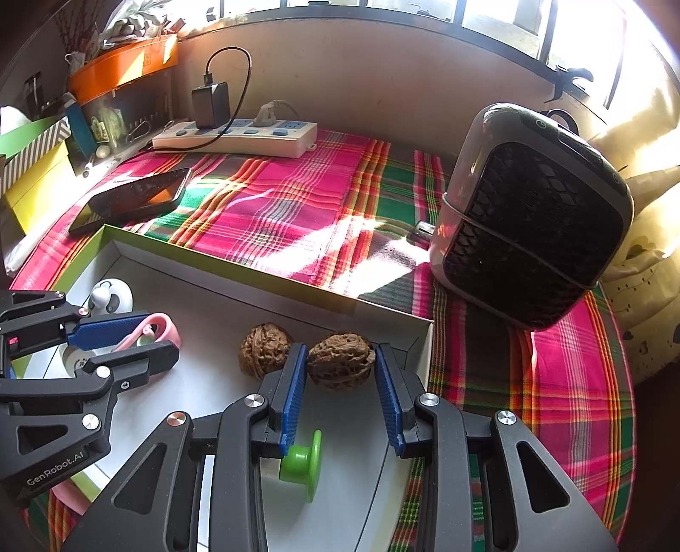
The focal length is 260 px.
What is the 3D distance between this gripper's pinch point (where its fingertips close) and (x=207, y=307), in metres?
0.087

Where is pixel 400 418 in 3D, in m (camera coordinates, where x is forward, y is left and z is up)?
(0.073, -0.019, -0.042)

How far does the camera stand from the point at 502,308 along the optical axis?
0.146 meters

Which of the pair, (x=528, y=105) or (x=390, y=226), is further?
(x=528, y=105)

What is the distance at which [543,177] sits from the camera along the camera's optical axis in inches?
3.52

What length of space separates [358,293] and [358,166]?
18.3 cm

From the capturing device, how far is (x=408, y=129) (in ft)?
1.128

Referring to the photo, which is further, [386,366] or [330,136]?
[330,136]

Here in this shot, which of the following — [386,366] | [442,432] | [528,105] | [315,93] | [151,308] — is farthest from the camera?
[315,93]

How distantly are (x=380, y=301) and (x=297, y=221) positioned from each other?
0.094 meters

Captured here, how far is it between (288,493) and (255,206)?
21.3 centimetres

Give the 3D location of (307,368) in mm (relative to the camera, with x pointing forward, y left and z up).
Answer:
(111, 13, -37)

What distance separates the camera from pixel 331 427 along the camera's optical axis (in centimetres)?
11.4

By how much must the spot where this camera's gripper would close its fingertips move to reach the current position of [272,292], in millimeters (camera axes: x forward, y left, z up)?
(5, 35, 32)

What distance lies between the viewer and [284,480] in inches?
3.16

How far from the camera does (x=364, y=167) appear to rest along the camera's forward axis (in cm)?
28.1

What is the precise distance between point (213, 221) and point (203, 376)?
5.23 inches

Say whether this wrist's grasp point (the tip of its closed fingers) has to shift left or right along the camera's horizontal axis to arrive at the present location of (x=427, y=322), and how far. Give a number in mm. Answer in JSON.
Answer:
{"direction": "right", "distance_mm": 40}

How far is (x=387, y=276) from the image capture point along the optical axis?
0.180 metres

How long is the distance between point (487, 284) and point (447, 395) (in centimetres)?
7.1

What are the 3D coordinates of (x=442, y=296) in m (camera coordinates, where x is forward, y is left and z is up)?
(0.172, -0.073, -0.008)

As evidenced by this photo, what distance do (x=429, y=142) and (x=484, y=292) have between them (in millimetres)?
305

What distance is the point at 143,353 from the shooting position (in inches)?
3.85

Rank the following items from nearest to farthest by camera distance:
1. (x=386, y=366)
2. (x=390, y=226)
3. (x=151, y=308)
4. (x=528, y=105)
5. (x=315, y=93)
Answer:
1. (x=386, y=366)
2. (x=151, y=308)
3. (x=390, y=226)
4. (x=528, y=105)
5. (x=315, y=93)

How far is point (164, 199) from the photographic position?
200mm

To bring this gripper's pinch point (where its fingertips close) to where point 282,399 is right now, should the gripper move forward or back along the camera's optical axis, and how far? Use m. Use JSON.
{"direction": "back", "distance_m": 0.049}

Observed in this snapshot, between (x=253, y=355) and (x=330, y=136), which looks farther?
(x=330, y=136)
